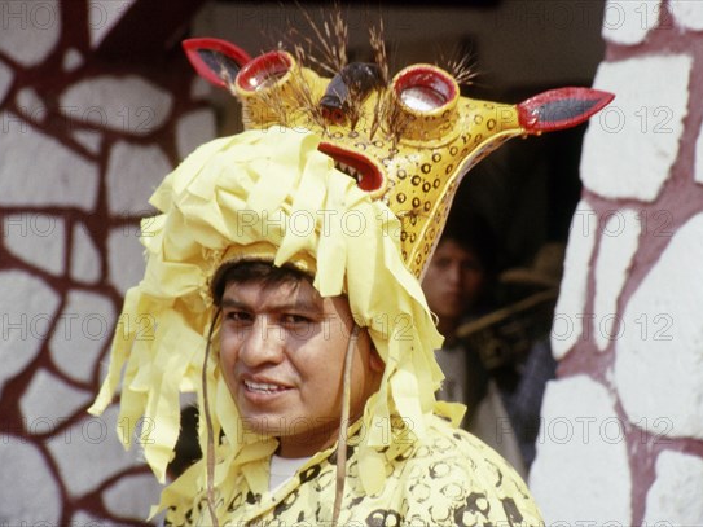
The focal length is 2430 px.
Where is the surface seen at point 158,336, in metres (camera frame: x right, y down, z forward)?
(-0.41, 0.15, 5.12)

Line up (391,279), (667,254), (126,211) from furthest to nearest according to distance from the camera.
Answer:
1. (126,211)
2. (667,254)
3. (391,279)

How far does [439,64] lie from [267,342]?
13.9ft

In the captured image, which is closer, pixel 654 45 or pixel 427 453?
pixel 427 453

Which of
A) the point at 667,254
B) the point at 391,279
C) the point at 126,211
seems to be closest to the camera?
the point at 391,279

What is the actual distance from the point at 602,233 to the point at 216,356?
1.48 metres

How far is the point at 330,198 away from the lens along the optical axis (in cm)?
447

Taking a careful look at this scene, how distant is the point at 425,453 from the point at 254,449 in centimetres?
56

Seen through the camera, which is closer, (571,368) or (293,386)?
(293,386)

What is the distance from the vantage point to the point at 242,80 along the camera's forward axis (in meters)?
5.11

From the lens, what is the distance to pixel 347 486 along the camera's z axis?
4.60m

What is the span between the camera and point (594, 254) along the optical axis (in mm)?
6294

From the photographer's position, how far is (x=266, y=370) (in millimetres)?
4587

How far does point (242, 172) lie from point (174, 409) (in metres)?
0.67

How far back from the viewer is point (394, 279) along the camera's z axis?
4.52 metres

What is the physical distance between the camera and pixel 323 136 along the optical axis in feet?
15.8

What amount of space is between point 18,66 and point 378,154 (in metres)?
3.34

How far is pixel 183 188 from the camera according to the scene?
4.61m

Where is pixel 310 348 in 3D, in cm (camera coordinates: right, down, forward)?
(-8, 16, 456)

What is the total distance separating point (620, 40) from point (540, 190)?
3.15 meters

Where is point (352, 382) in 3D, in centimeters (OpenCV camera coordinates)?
(0, 23, 466)

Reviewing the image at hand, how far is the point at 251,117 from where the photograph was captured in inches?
200
